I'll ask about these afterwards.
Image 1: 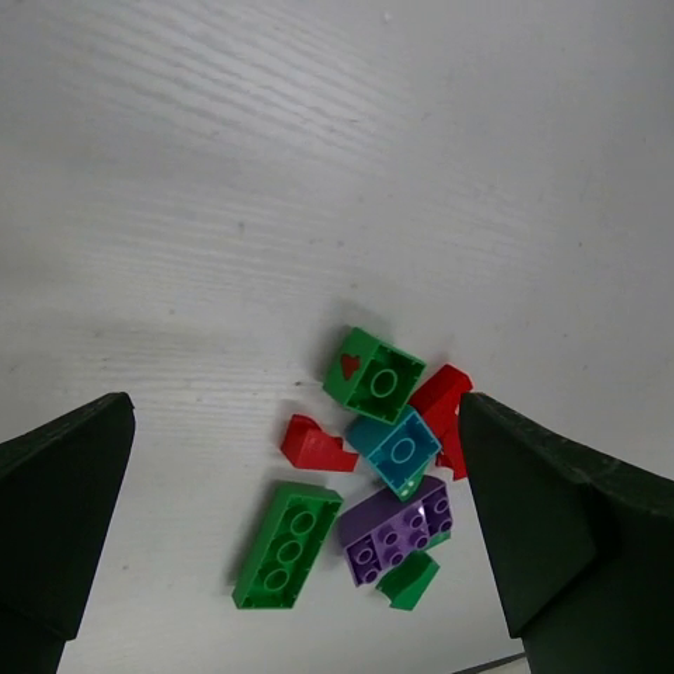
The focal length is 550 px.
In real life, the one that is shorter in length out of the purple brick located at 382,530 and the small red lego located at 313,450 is the small red lego.
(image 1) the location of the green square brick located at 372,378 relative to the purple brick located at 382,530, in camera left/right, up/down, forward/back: 0.4 inches left, 3.1 inches up and 1.6 inches back
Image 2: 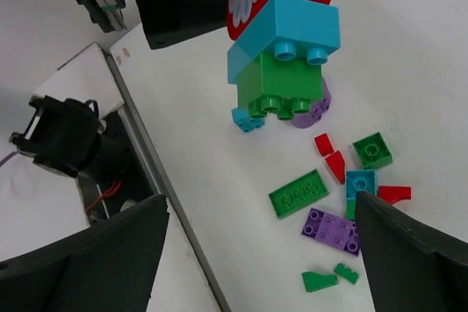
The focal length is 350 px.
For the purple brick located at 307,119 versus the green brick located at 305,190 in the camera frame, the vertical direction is up.
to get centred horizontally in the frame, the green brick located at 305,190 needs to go left.
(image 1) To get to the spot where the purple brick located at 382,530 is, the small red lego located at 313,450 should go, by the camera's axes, 1.3 inches right, 1.8 inches down and 1.3 inches forward.
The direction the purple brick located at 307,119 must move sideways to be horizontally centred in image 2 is left.
